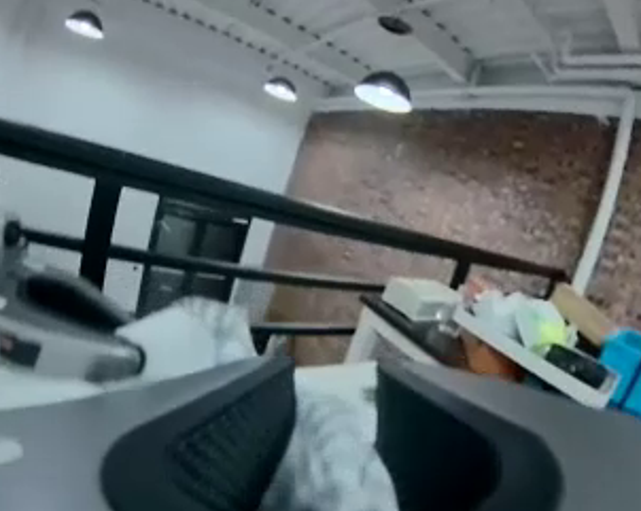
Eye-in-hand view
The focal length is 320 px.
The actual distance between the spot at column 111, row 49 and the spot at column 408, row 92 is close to 4.96 m.
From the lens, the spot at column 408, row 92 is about 2.43 m away.
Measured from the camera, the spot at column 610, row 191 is 1.87 m away.
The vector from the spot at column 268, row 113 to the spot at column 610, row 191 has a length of 5.56 m.
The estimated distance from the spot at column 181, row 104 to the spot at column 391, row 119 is 3.64 m.
